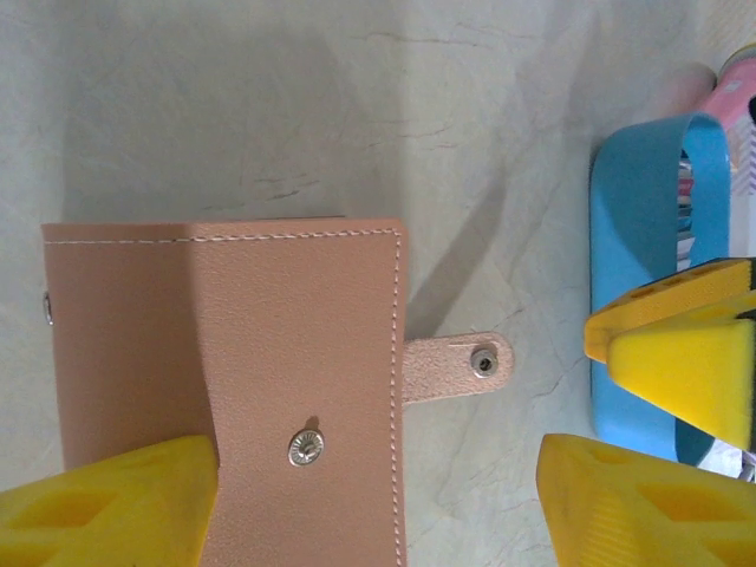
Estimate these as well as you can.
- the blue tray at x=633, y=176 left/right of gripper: Right.
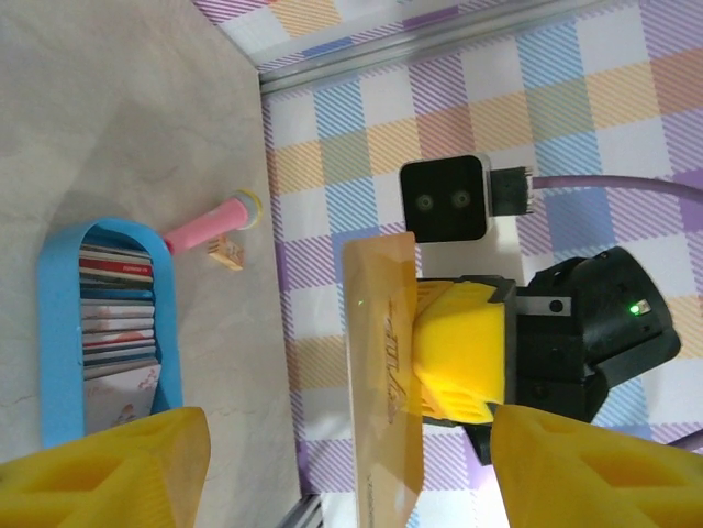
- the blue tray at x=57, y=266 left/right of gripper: Left.
